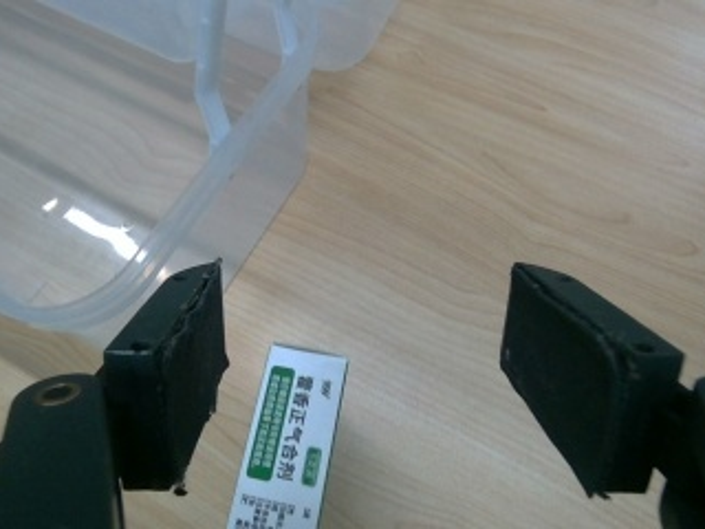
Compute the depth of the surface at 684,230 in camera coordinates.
309 millimetres.
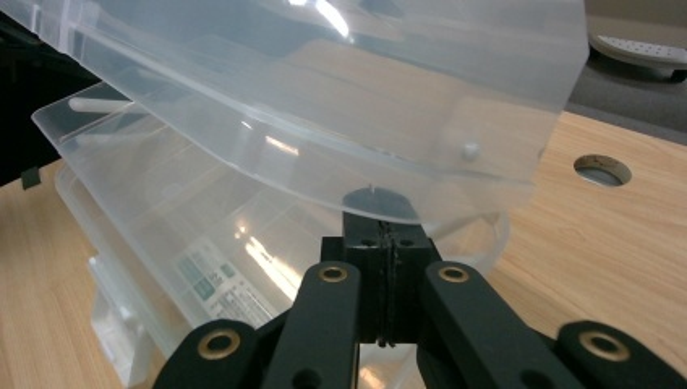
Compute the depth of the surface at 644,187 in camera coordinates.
333 millimetres.
